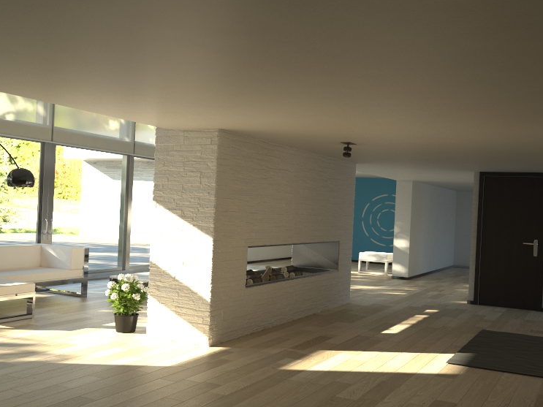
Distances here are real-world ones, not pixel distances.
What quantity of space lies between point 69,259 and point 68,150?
7.40 ft

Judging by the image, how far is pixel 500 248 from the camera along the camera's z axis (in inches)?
373

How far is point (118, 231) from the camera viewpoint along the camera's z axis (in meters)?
10.8

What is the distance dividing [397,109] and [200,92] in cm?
131

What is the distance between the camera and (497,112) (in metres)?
4.29

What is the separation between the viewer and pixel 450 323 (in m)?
7.77

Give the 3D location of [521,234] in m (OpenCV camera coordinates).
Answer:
(3.57, 0.45, 9.36)

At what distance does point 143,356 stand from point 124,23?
341 centimetres

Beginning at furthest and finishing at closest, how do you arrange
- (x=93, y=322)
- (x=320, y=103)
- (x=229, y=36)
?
1. (x=93, y=322)
2. (x=320, y=103)
3. (x=229, y=36)

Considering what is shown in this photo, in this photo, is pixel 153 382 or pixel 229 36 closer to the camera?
pixel 229 36

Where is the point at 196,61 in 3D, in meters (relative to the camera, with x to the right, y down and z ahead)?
(-0.36, -0.69, 3.13)

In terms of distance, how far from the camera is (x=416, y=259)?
43.6 ft

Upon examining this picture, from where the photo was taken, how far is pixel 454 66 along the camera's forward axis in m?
3.02

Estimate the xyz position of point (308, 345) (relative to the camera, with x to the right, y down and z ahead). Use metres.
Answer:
(0.34, 1.33, 6.07)

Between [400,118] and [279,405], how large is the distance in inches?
85.9

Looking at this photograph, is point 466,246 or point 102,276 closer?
point 102,276

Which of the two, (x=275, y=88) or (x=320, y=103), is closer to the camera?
(x=275, y=88)

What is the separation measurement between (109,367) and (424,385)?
7.78 ft

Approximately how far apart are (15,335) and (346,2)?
483 cm

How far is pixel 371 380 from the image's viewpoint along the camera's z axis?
16.1ft

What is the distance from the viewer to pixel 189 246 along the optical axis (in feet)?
19.3

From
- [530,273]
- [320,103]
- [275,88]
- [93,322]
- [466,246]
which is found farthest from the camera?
[466,246]

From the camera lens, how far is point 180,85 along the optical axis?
12.4 ft
